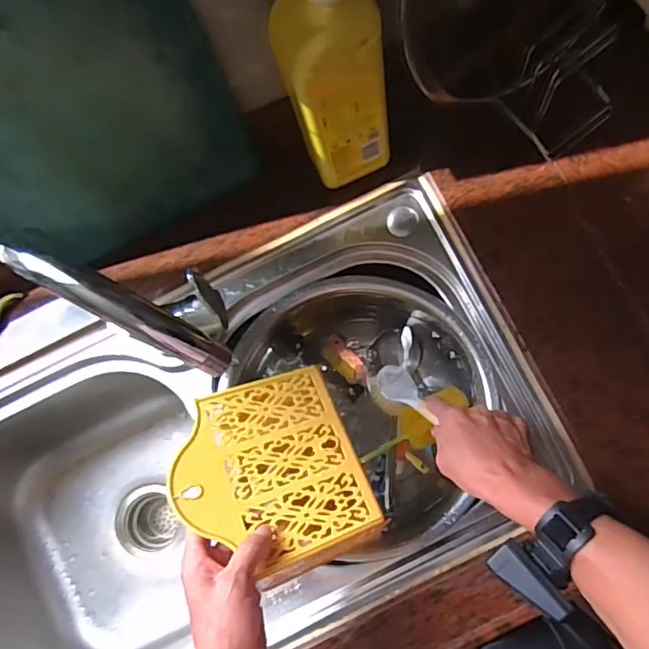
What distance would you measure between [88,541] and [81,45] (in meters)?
0.669

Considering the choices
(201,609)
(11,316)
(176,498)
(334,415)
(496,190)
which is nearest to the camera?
(201,609)

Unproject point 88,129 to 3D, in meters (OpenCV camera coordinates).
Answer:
(-0.207, -0.170, 0.526)

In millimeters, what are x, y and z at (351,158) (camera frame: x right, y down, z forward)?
(33, -174, 592)

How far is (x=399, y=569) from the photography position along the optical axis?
0.547 m

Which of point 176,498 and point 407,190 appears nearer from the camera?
point 176,498

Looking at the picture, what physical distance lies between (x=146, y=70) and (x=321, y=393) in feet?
1.041

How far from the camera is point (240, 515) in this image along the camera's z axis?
459mm

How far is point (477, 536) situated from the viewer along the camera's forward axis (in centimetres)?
52.5

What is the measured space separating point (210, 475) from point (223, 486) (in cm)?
1.6

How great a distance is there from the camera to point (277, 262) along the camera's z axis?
2.136 ft

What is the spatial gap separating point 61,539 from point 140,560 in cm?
11.9

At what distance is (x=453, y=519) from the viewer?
21.72 inches

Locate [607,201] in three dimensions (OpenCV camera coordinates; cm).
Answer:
(32.7, -13.9, 59.4)

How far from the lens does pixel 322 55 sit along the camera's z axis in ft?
1.508

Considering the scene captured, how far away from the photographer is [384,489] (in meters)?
0.615

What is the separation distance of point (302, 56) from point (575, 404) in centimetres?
42.1

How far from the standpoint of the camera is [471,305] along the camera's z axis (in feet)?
1.973

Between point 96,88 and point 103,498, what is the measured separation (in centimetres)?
59.0

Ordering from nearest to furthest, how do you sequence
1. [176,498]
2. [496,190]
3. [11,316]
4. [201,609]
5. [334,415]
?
[201,609], [176,498], [334,415], [496,190], [11,316]

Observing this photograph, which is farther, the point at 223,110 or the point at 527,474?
the point at 223,110

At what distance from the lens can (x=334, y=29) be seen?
454mm

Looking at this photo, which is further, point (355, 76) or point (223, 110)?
point (223, 110)
